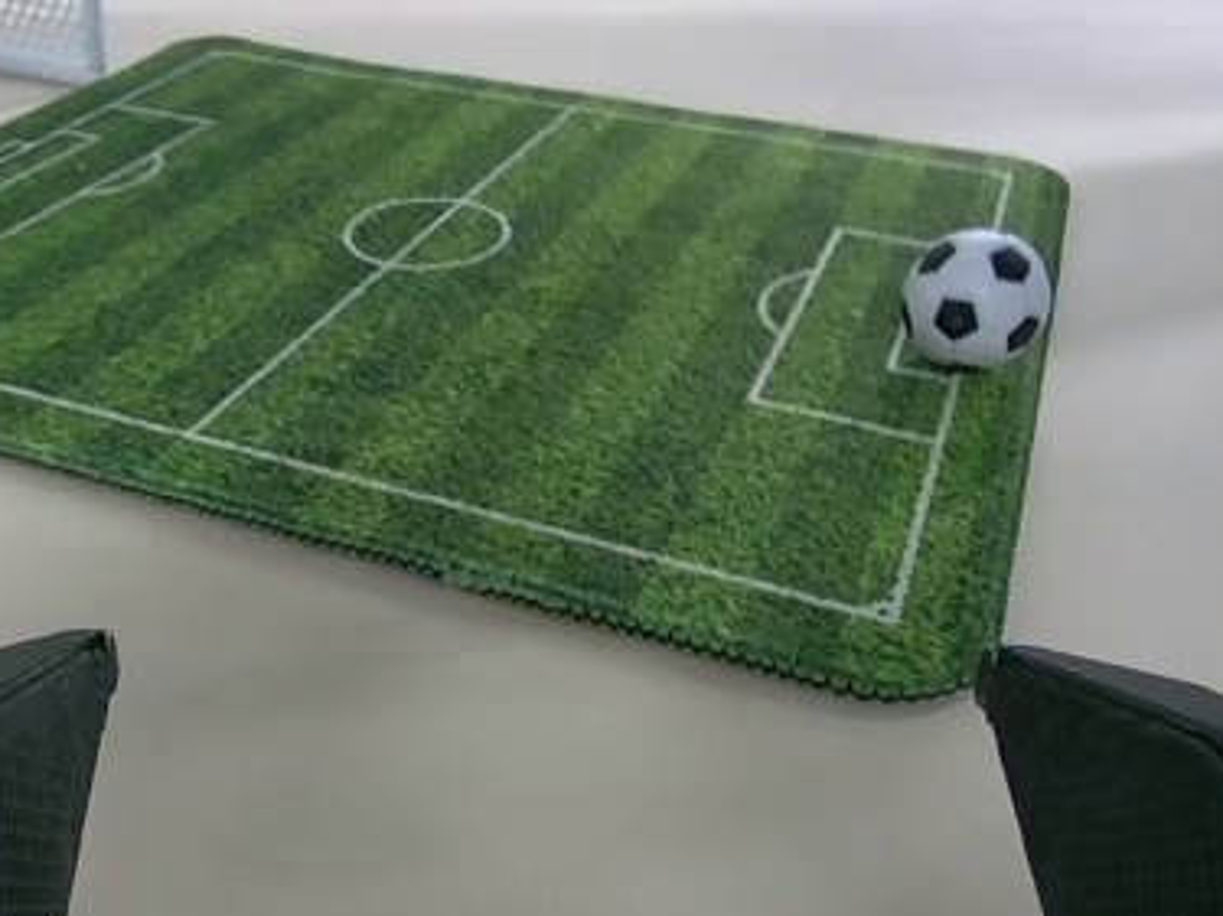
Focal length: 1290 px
> Do you know how wide the soccer ball seen at (x=976, y=301) is?
[1] 2.3 centimetres [2] 19.6 centimetres [3] 9.6 centimetres [4] 4.7 centimetres
[1] 2.3 centimetres
> How far is the soccer ball seen at (x=976, y=301) from where the picture was taken?
[1] 12.0 centimetres [2] 20.1 centimetres [3] 7.2 centimetres [4] 33.6 centimetres
[2] 20.1 centimetres
